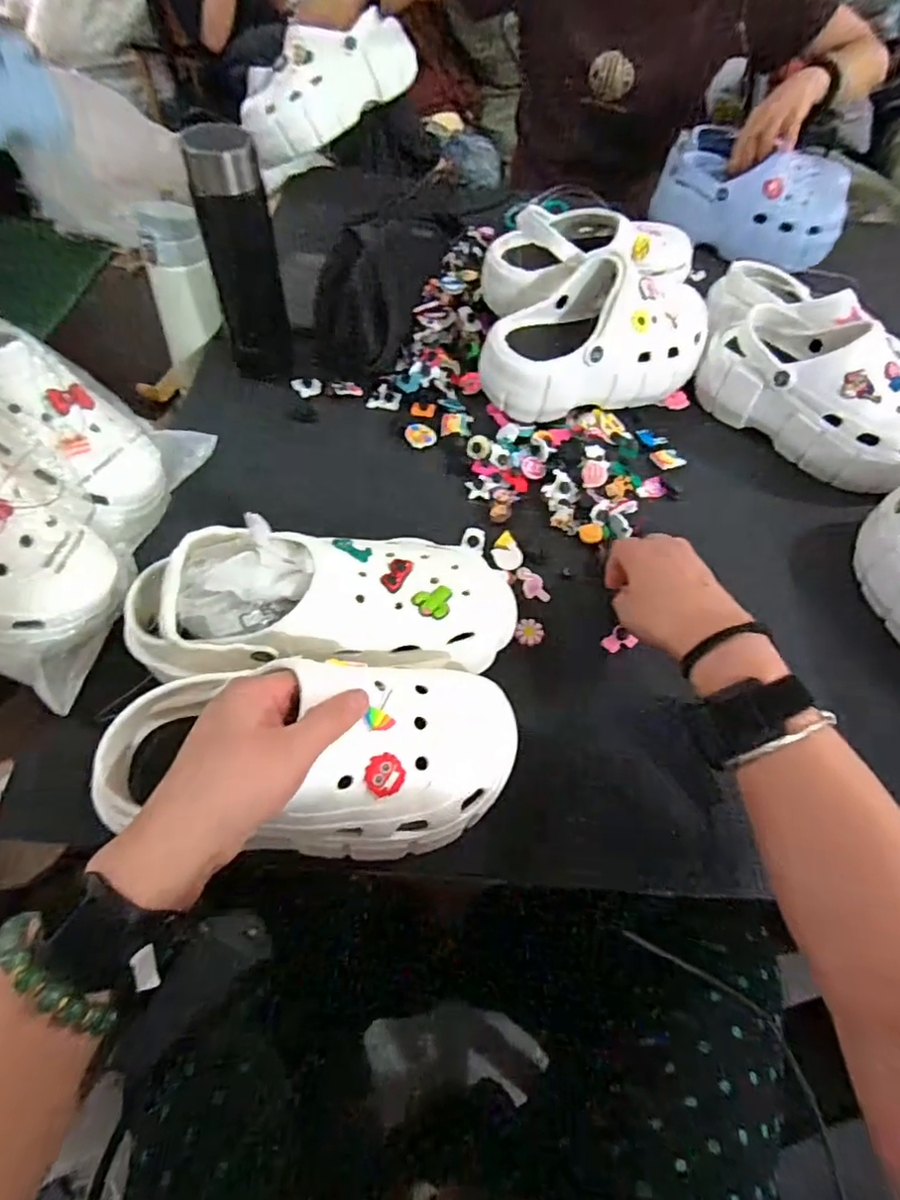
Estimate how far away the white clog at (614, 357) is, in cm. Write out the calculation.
Edge pixels: (485, 338), (707, 338)
Actual span ~ 23.0 cm
Span in pixels = 707 - 485 = 222 px
Focal length ~ 590 px
Distance from the camera = focal length * actual span / span in pixels = 590 * 23.0 / 222 = 61.1 cm
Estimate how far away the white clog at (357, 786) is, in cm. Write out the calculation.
Edge pixels: (98, 744), (511, 773)
Actual span ~ 24.5 cm
Span in pixels = sqrt((511 - 98)**2 + (773 - 744)**2) = 414 px
Distance from the camera = focal length * actual span / span in pixels = 590 * 24.5 / 414 = 34.9 cm
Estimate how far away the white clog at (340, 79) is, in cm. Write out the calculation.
Edge pixels: (243, 129), (399, 22)
Actual span ~ 25.9 cm
Span in pixels = sqrt((399 - 243)**2 + (129 - 22)**2) = 189 px
Distance from the camera = focal length * actual span / span in pixels = 590 * 25.9 / 189 = 80.9 cm
